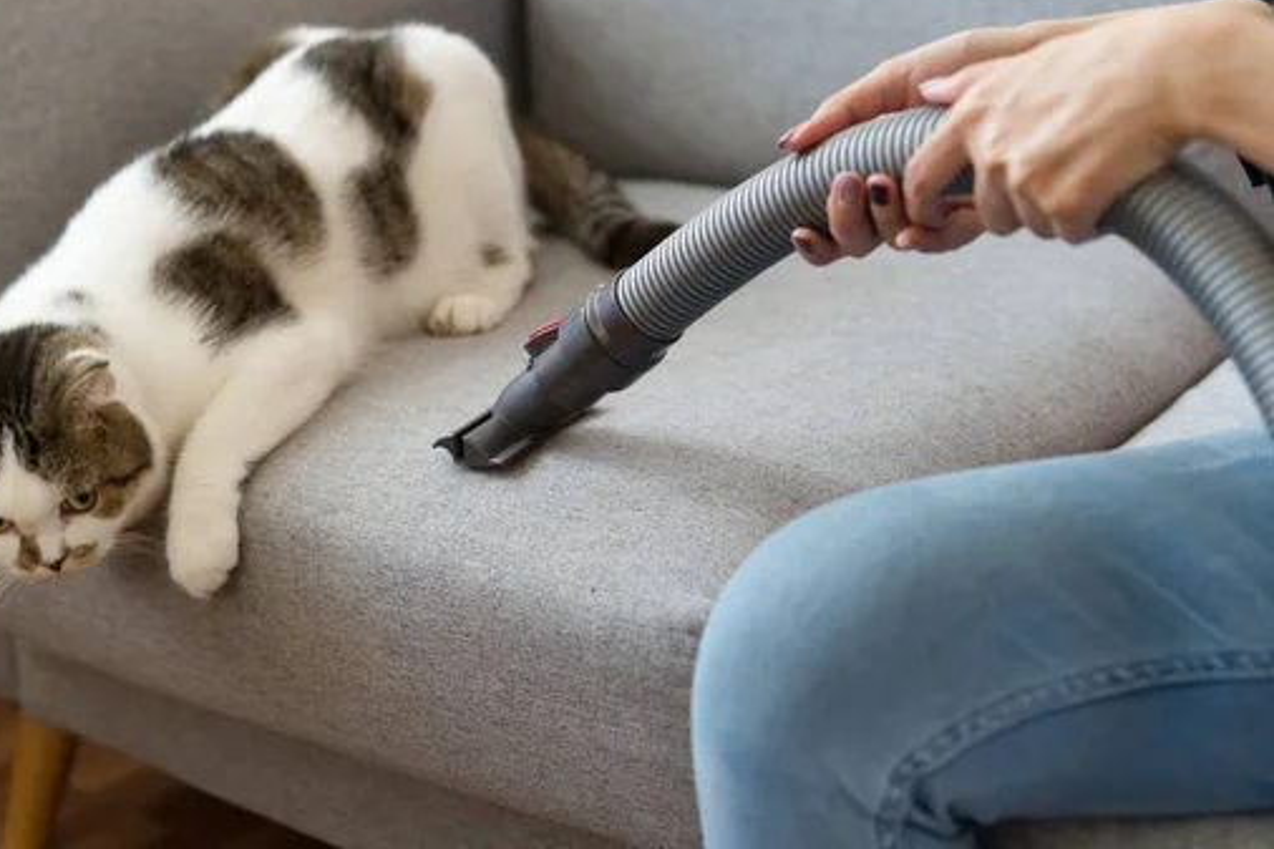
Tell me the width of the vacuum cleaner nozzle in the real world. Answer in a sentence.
From the image, the width of the vacuum cleaner nozzle is estimated at 0.05 m.
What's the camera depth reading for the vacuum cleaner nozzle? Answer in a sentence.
Relative to the camera, the vacuum cleaner nozzle sits at a depth of 1.35 m.
